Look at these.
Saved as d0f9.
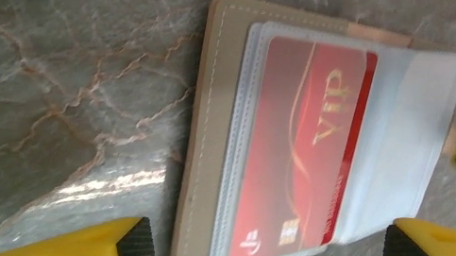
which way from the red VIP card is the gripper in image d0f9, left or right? Left.
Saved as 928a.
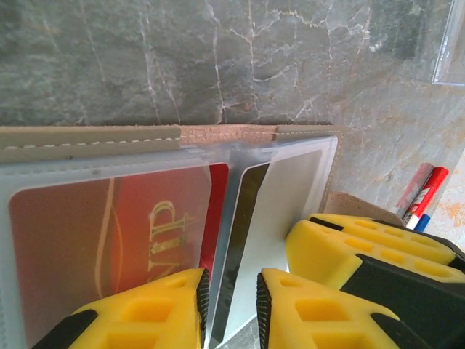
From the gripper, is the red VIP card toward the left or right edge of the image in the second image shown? Left.
